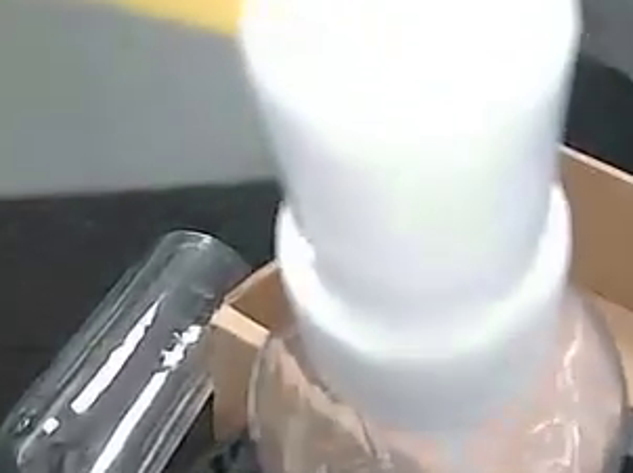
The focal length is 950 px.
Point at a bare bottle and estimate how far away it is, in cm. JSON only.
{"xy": [118, 386], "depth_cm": 25.9}
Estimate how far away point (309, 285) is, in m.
0.084
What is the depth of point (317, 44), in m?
0.065
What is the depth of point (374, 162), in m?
0.065
